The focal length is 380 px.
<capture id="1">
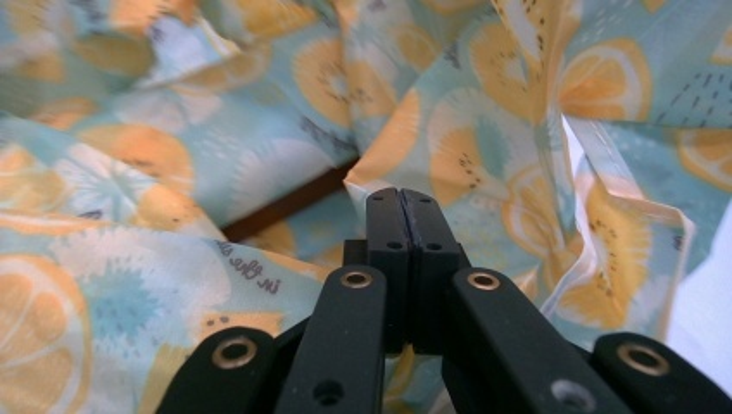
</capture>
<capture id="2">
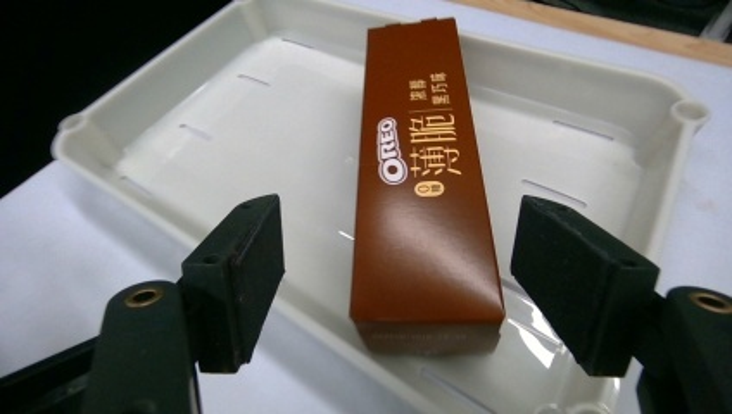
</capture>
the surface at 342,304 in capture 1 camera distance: 64mm
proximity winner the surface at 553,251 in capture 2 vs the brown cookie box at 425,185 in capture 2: the surface at 553,251 in capture 2
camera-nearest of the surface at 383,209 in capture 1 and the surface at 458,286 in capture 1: the surface at 458,286 in capture 1
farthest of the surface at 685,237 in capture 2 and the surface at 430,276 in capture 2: the surface at 685,237 in capture 2
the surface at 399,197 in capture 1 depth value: 107mm
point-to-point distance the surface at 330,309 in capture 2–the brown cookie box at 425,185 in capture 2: 78mm
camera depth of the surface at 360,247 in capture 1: 94mm
